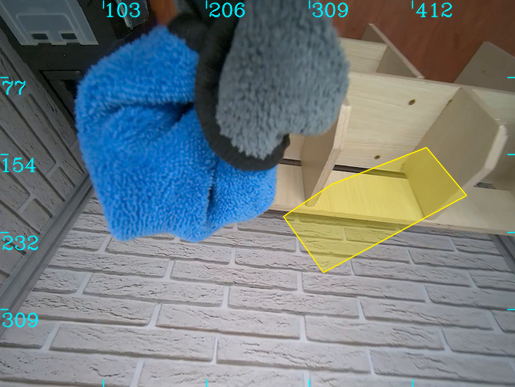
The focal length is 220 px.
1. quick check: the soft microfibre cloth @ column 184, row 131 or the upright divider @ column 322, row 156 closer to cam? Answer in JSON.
{"result": "soft microfibre cloth"}
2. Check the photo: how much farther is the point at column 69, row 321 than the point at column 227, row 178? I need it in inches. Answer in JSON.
{"result_in": 14}
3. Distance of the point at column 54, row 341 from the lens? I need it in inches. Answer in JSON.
{"result_in": 16}
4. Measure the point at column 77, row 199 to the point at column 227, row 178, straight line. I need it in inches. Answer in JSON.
{"result_in": 27}
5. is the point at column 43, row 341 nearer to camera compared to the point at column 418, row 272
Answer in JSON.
{"result": true}
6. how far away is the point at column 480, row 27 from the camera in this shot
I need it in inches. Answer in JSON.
{"result_in": 18}
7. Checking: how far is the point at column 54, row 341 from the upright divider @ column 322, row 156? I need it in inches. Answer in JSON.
{"result_in": 23}
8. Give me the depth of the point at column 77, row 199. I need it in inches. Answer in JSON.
{"result_in": 23}
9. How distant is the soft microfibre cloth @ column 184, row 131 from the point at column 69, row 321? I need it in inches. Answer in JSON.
{"result_in": 23}
